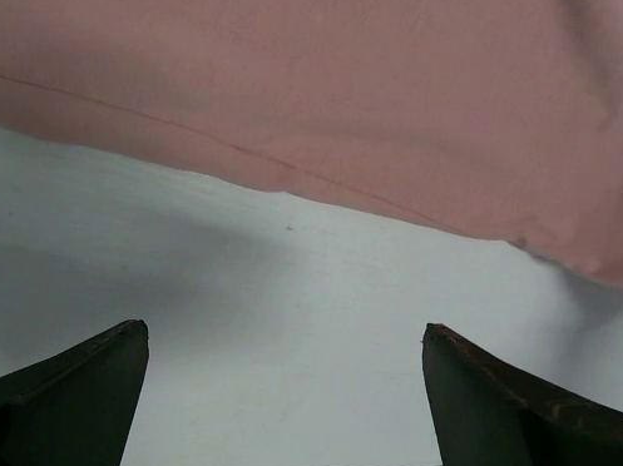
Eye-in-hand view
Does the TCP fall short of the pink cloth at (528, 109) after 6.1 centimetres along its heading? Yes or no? Yes.
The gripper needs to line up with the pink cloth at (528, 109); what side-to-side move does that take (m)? 0.116 to the right
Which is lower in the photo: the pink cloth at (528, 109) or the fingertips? The fingertips.
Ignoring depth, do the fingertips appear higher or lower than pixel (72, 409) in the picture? Higher.
